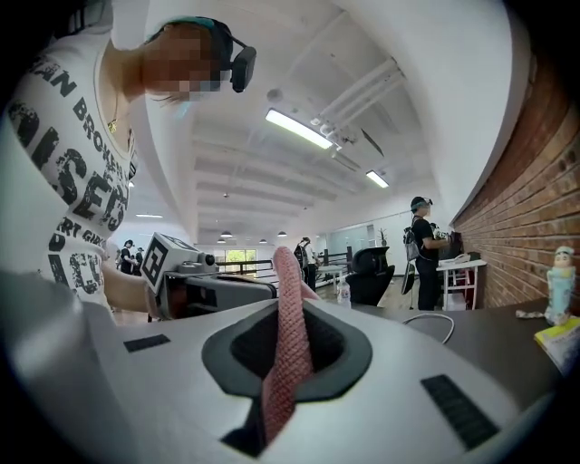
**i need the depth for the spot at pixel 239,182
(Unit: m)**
The depth is 4.168 metres.

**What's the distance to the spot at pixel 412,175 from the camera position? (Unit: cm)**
The camera is 344.5 centimetres from the spot at pixel 412,175.

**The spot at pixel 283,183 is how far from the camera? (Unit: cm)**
Approximately 454.2 centimetres.

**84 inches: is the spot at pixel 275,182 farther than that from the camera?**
yes

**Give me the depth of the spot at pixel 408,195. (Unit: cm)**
Looks like 376.9 centimetres.

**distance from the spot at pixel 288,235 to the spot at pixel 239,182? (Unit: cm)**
Just about 301.7 centimetres.

